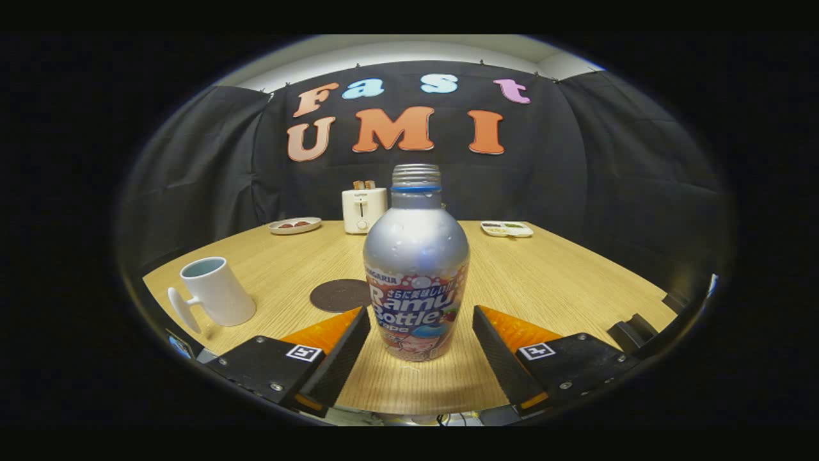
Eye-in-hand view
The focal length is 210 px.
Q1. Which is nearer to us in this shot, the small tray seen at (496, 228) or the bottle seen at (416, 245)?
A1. The bottle

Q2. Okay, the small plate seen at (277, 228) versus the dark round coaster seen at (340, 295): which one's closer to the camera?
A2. The dark round coaster

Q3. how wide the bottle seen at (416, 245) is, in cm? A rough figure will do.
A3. 6 centimeters

